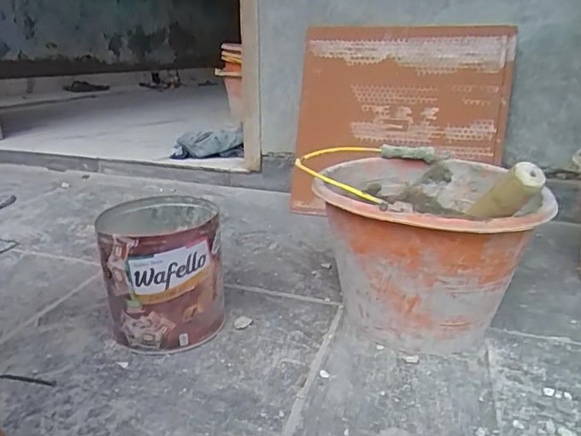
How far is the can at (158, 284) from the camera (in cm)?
64.6
